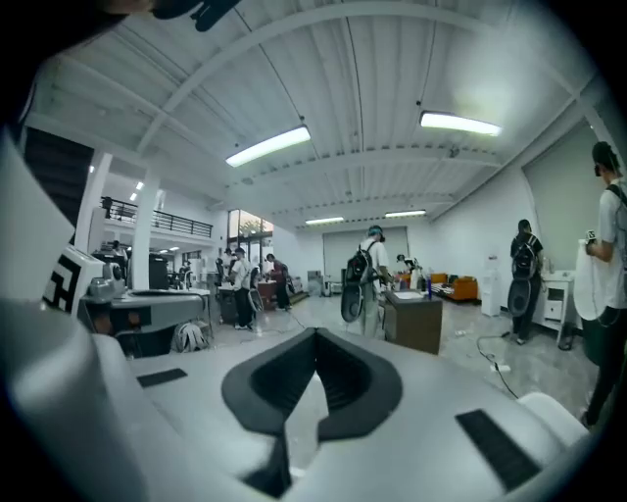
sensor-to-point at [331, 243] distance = 5.3m.
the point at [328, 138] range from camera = 1.8m.
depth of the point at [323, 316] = 3.2m.
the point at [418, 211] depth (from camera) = 3.6m.
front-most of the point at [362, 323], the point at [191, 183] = The point at [362, 323].
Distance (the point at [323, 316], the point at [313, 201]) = 3.0m.
